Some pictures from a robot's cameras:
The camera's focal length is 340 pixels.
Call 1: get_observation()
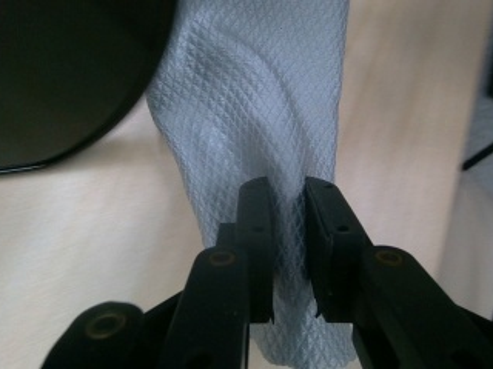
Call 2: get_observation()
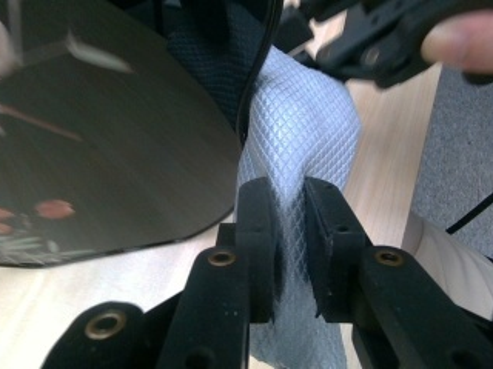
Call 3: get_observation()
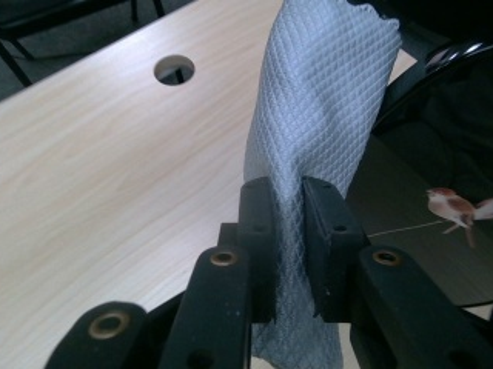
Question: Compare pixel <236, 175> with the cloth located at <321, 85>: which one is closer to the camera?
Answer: the cloth located at <321, 85>

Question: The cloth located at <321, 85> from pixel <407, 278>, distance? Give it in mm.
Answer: 78 millimetres

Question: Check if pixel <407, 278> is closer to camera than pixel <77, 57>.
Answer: yes

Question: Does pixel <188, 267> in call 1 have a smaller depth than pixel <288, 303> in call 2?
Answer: no

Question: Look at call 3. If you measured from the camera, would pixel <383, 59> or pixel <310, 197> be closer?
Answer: pixel <310, 197>

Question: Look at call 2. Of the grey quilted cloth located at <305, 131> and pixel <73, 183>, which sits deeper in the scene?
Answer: pixel <73, 183>

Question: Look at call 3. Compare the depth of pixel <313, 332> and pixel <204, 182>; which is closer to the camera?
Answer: pixel <313, 332>

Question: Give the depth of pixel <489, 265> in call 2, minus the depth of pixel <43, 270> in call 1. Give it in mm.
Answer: 194 millimetres

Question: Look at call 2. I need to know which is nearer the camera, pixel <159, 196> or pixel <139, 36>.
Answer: pixel <139, 36>

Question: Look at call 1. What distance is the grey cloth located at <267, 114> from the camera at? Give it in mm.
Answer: 91 millimetres

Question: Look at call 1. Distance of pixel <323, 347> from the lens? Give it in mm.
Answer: 90 millimetres

